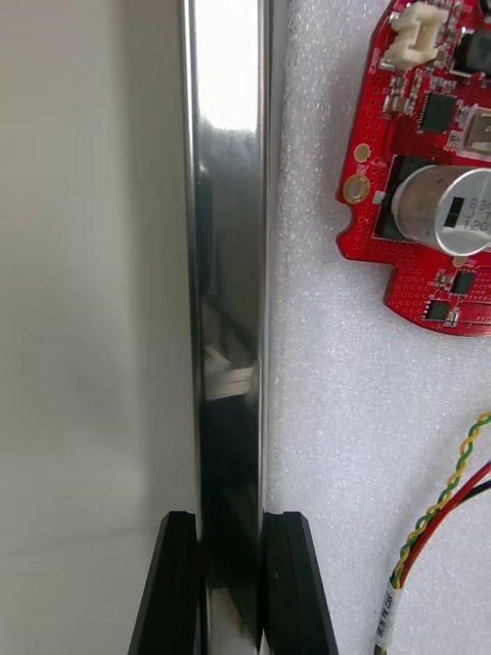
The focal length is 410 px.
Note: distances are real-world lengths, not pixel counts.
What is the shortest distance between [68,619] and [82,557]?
0.024 m

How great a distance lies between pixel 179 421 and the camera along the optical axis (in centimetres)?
11.0

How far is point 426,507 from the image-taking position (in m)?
0.138

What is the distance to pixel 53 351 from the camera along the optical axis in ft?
0.322

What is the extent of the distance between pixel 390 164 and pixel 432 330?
4.7 centimetres

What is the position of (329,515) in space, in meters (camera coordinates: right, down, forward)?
(0.030, 0.061, 0.131)

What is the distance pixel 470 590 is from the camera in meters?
0.158

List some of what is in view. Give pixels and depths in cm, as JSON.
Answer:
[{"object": "board", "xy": [430, 161], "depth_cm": 9.9}]

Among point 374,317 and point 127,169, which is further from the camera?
point 374,317

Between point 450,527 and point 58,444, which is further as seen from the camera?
point 450,527

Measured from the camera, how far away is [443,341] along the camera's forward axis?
0.120 m

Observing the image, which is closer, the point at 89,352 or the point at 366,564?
the point at 89,352

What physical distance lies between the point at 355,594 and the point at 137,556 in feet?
0.268

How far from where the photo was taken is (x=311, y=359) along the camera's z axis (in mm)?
113

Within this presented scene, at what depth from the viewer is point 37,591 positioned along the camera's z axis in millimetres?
117

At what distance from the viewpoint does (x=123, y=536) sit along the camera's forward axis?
0.117 metres

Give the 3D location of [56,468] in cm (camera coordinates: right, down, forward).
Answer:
(-4.8, 3.8, 10.7)
